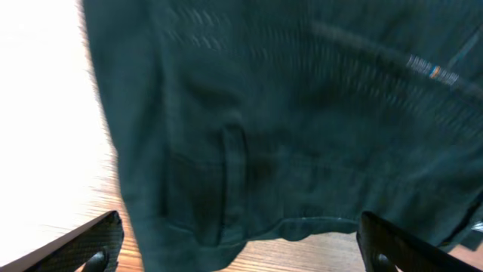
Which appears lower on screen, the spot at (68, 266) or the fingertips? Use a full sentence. In the camera image, the spot at (68, 266) appears lower than the fingertips.
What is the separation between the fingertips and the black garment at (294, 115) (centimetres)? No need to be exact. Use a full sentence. The gap from the gripper tips to the black garment is around 8cm.
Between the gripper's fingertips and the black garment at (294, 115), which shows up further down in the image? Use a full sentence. The gripper's fingertips are further down in the image.
